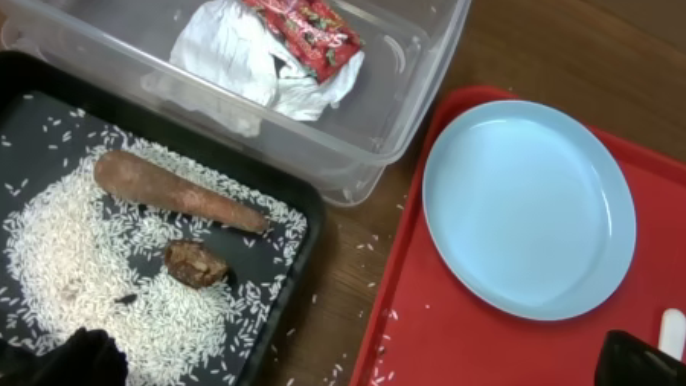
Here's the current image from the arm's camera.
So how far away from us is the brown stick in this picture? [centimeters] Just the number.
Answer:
35.6
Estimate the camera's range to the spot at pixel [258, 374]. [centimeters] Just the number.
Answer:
34.9
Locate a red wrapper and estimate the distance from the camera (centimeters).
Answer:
[291, 16], 40.6 centimeters
